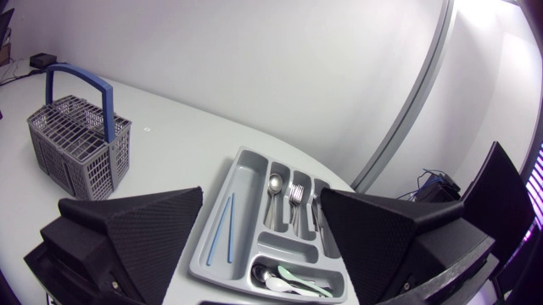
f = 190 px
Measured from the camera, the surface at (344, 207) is 3.1 inches away.
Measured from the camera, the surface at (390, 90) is 29.3 inches away.
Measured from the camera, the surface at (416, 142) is 34.4 inches away.
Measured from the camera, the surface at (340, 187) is 26.1 inches away.
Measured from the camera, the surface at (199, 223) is 12.9 inches away.
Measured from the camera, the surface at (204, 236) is 10.6 inches away.
